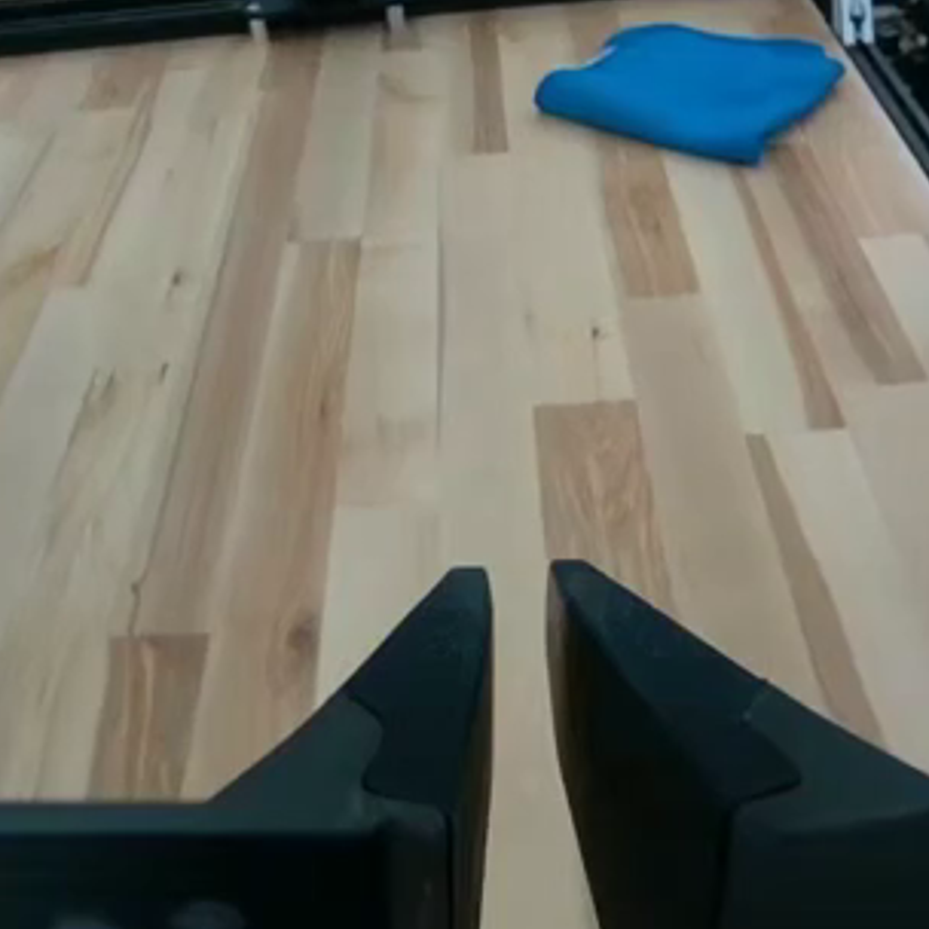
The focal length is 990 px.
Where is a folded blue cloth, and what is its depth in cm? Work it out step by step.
Position in the image: (692, 90)
Edge pixels: (547, 76), (820, 106)
Size in pixels = sqrt((820 - 547)^2 + (106 - 76)^2) = 275 px
Actual size ≈ 17.5 cm
Depth = focal length * actual size / size in pixels = 990 * 17.5 / 275 = 63.0 cm
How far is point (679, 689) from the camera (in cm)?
7.4
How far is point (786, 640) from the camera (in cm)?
36.8
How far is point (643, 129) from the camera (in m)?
0.621
